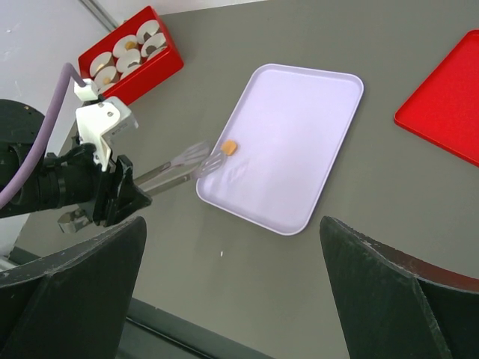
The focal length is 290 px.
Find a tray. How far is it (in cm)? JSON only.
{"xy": [288, 123], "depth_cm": 53.7}
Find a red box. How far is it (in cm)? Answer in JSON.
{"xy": [155, 70], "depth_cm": 68.3}
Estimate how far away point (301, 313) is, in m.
0.418
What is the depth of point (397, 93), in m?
0.483
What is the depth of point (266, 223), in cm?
48.4
